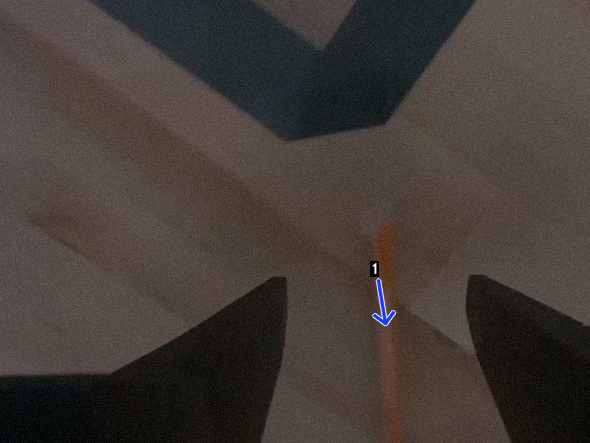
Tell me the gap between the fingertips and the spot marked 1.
Around 1.1 in.
